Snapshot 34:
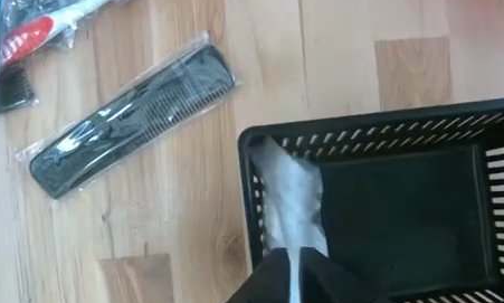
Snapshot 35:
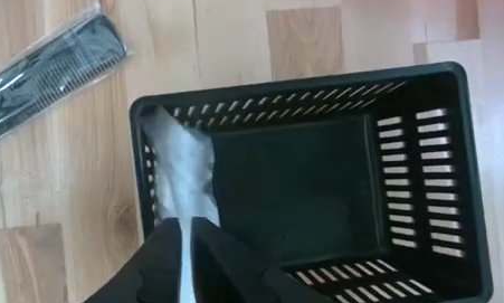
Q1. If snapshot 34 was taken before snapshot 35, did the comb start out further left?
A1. no

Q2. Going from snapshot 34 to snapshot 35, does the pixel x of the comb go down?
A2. yes

